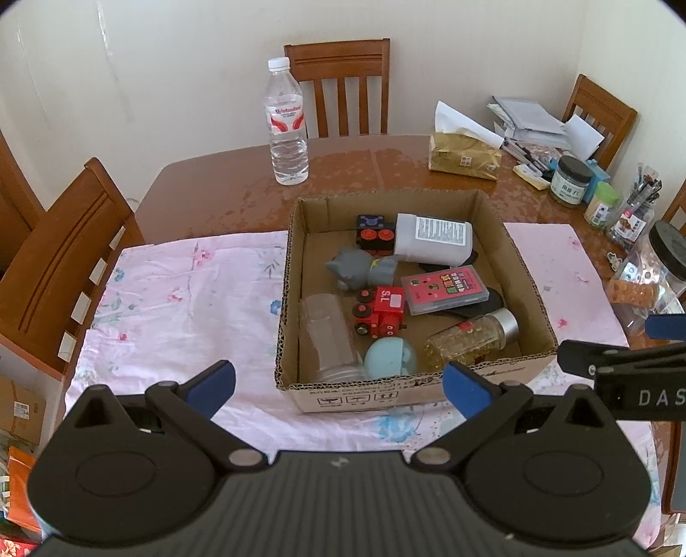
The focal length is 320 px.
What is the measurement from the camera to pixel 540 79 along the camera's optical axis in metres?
0.983

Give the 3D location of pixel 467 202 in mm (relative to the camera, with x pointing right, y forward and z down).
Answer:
(174, 397, -116)

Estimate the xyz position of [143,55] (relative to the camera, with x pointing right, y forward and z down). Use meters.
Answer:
(-0.776, 0.826, -0.924)

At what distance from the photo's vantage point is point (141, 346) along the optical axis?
1.122ft

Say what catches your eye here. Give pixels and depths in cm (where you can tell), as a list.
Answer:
- white bottle [433,238]: 31.6 cm
- cardboard box [296,274]
- bench [206,202]: 52.0 cm

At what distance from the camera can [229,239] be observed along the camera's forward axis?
0.442 metres

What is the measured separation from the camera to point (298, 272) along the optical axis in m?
0.355

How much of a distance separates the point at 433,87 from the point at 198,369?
1303mm

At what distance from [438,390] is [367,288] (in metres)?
0.135

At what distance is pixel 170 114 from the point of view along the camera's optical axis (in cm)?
106.8

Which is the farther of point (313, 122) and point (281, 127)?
point (313, 122)

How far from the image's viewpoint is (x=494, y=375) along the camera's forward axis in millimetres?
244

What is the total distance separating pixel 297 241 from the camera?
372 millimetres

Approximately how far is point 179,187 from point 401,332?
51.7 centimetres

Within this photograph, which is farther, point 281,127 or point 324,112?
point 324,112

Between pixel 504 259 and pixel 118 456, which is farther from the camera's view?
pixel 504 259

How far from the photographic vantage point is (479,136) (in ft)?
1.493

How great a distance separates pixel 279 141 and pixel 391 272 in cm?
29.5
